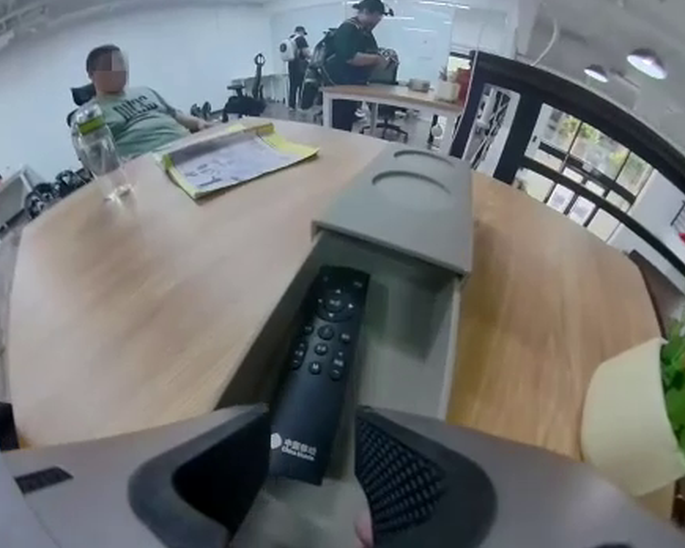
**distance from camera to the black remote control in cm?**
14.1 cm

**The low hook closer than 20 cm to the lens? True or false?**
Not in this picture

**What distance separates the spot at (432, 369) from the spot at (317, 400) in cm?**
7.2 cm

